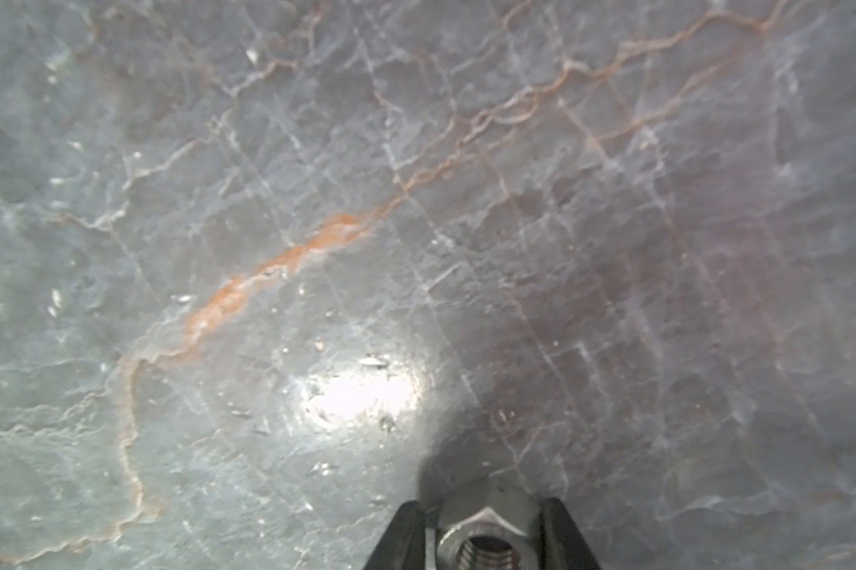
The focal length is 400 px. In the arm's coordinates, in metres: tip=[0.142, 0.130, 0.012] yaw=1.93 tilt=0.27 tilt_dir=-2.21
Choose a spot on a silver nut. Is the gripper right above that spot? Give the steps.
Silver nut: at (487, 537)
Going straight down, the gripper lands at: (479, 529)
Error right in the image ≈ 0.001 m
Error up in the image ≈ -0.005 m
Image right, in the arm's axes = (cos(yaw), sin(yaw)) = (cos(1.93), sin(1.93)) = (-0.352, 0.936)
Image up, in the arm's axes = (-sin(yaw), cos(yaw)) = (-0.936, -0.352)
Move = error right · image right + error up · image up = 0.001 · (-0.352, 0.936) + (-0.005) · (-0.936, -0.352) = (0.004, 0.003) m
Target = tip + move = (0.142, 0.130) + (0.004, 0.003) = (0.146, 0.133) m
Length of the move = √(0.004² + 0.003²) = 0.005 m
Lined up (within 0.02 m)? 0.005 < 0.02, so yes
